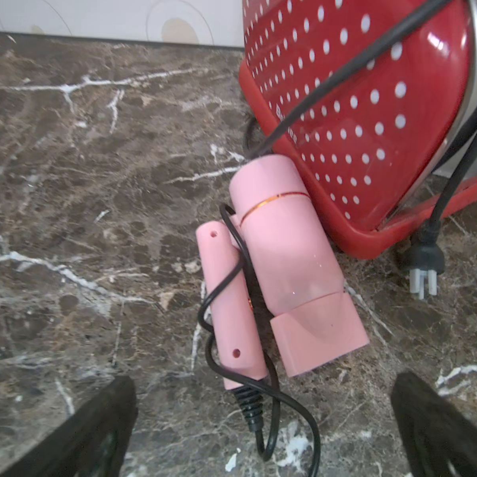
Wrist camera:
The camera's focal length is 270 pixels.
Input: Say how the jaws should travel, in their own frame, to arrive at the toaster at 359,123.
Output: Right 60 mm, up 72 mm, forward 122 mm.
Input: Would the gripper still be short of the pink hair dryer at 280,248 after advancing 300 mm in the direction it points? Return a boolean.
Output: False
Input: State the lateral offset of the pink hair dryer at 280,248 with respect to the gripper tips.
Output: Right 11 mm.
